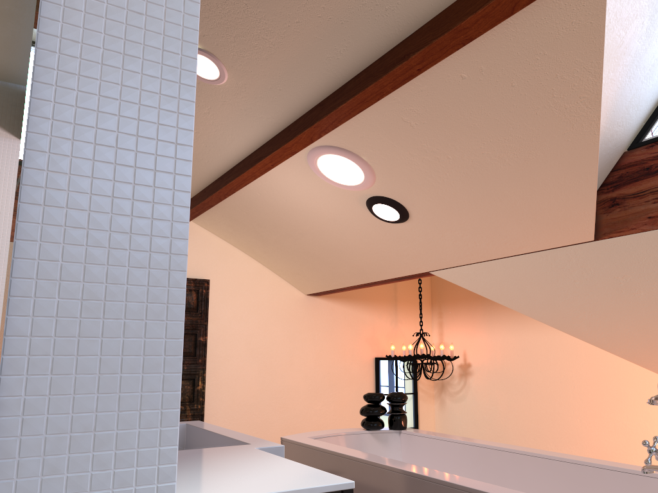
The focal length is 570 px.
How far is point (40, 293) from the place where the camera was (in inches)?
21.1

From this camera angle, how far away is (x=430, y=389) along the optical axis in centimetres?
520

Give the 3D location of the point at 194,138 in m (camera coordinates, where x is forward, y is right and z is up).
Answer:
(3.10, -0.73, 0.71)

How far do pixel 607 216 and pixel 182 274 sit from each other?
2285mm

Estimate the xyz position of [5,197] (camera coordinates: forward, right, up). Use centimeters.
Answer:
(52, -29, 7)

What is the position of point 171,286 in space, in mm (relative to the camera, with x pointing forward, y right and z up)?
(600, -166, -18)

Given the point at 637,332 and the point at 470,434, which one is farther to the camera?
the point at 470,434

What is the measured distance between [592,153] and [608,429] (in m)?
2.43

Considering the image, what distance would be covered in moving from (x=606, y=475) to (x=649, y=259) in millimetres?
887

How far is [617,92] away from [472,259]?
1.15m

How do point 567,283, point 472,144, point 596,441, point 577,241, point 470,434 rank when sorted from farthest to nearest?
point 470,434 → point 596,441 → point 567,283 → point 577,241 → point 472,144

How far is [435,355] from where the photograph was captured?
4.88m

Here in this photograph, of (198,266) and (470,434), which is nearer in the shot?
(198,266)

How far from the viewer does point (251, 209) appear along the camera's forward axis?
144 inches

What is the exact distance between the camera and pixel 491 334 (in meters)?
4.68

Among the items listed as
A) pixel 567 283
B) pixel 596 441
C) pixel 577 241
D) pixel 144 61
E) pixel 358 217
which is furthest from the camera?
pixel 596 441

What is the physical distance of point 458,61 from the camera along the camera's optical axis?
1.95 metres

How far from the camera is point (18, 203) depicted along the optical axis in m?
0.54

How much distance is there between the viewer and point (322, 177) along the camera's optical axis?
2.94 metres

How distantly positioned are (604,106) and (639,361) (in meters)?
1.26

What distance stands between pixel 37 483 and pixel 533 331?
4.23 m

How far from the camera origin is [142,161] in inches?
23.9

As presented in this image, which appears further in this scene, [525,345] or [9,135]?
[525,345]
